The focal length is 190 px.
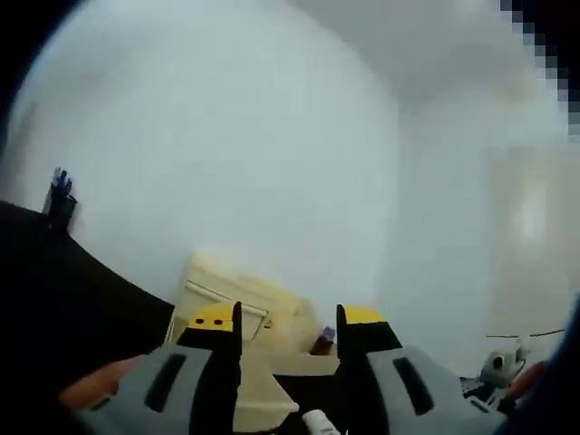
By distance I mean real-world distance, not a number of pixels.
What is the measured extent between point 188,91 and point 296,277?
63.1 centimetres

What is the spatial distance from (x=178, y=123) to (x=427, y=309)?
3.299ft

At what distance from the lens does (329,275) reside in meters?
0.576

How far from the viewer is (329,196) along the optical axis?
605 millimetres

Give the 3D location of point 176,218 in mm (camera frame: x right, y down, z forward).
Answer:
(-270, 1, 385)

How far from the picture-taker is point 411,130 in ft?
3.113

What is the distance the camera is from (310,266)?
1.791 ft

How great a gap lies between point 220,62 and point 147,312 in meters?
0.741

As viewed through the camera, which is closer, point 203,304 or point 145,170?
point 203,304

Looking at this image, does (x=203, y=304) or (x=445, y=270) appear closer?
(x=203, y=304)

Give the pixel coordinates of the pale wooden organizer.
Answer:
[245, 308]

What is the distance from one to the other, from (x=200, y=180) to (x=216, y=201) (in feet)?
0.213

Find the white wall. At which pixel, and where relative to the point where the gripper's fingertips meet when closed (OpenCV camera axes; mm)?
[271,136], offset (-61, -290, 400)

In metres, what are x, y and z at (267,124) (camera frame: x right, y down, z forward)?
(-0.076, -0.279, 0.522)

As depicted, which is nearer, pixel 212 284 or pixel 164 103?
pixel 212 284

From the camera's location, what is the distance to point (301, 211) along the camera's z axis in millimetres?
547

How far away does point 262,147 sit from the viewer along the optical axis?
507 mm

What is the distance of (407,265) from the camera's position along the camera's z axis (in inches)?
28.07

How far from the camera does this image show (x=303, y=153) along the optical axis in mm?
571
